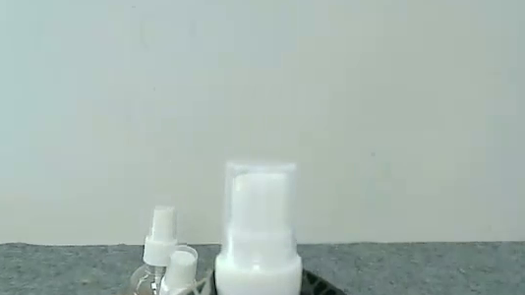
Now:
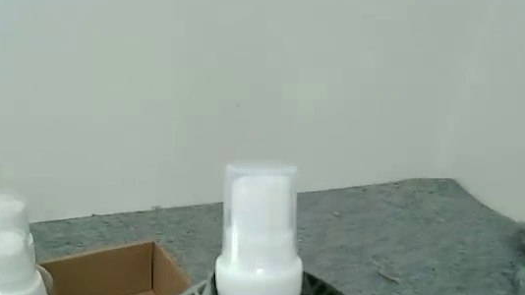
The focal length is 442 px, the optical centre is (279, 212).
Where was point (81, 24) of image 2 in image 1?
[245, 78]
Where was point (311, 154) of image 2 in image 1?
[441, 204]
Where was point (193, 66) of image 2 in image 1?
[336, 116]
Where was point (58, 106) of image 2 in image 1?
[216, 146]
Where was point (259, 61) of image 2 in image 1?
[400, 113]
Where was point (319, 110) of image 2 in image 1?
[455, 162]
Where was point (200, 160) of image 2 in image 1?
[329, 201]
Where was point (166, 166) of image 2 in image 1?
[298, 204]
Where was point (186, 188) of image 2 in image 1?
[313, 225]
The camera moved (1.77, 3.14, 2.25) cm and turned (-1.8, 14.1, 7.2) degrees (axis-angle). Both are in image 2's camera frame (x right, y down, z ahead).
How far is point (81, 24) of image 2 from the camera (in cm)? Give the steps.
Same point in image 1: (245, 78)
Lens distortion: small
With the camera's turn undone = (245, 78) rotated by (1.8, -14.1, -7.2) degrees = (111, 67)
Shift in y = 67 - 24 = 43 px
Pixels from centre = 67 - 212 = -145 px
Depth = (focal length × move down - pixels from centre × move ahead) / shift = (442 × 3.14 - (-145) × 2.25) / 43 = (1387.88 - (-326.25)) / 43 = 1714.13 / 43 = 39.9 cm
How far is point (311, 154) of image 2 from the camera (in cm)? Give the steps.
Same point in image 1: (441, 204)
Lens distortion: small
With the camera's turn undone = (441, 204) rotated by (1.8, -14.1, -7.2) degrees = (323, 178)
Shift in y = 178 - 154 = 24 px
Pixels from centre = 178 - 212 = -34 px
Depth = (focal length × move down - pixels from centre × move ahead) / shift = (442 × 3.14 - (-34) × 2.25) / 24 = (1387.88 - (-76.5)) / 24 = 1464.38 / 24 = 61.0 cm
